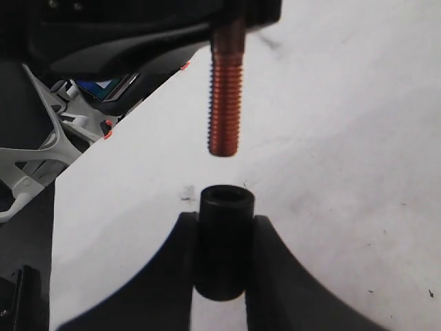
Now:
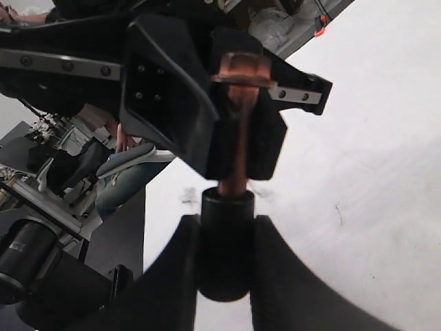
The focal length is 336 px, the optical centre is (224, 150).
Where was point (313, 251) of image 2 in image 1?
hidden
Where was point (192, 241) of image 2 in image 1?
on the gripper
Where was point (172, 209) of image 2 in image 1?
[81, 199]
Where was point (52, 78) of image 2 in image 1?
moved
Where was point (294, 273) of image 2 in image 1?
on the gripper
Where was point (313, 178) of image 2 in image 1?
hidden
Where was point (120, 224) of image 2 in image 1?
[25, 223]
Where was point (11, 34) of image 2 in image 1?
moved
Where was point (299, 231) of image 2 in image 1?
hidden
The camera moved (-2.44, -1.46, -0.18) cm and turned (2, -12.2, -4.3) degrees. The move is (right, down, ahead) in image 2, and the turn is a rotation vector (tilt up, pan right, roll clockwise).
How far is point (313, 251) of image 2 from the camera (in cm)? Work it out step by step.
Match in image 1: hidden, so can't triangulate
Depth ≈ 30.9 cm
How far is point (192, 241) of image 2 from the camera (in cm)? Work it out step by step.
Match in image 1: it moves with the camera, so can't triangulate
Depth ≈ 9.6 cm
